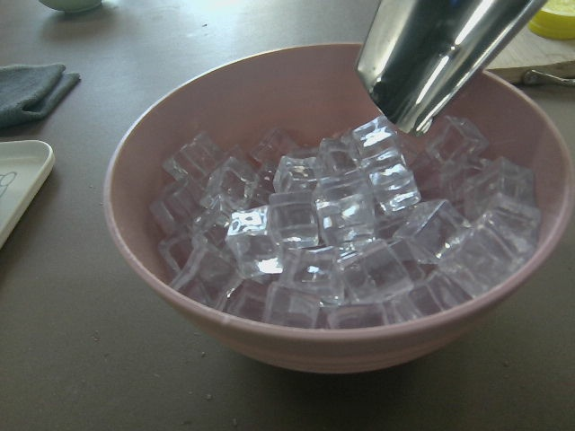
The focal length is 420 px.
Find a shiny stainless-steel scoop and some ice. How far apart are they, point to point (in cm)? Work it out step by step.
Shiny stainless-steel scoop: pixel (424, 48), depth ≈ 19.4 cm
Ice: pixel (292, 210), depth ≈ 20.5 cm
Gap in the image plane ≈ 9.7 cm
Depth gap = 20.5 − 19.4 = 1.1 cm
Total distance = √(gap in the image plane² + depth gap²) = √(9.7² + 1.1²) = 9.8 cm
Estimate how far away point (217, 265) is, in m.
0.18
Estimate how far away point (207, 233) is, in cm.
19.7
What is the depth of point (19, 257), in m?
0.29
